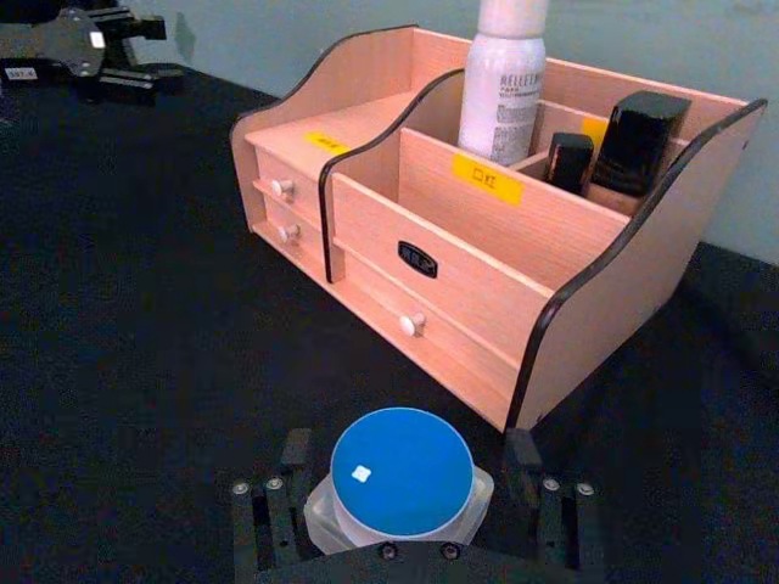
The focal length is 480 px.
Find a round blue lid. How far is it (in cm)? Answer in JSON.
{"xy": [402, 467], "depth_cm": 17.1}
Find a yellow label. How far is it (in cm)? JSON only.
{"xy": [504, 187], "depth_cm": 26.6}
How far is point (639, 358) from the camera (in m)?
0.291
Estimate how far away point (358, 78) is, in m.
0.401
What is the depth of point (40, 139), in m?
0.565
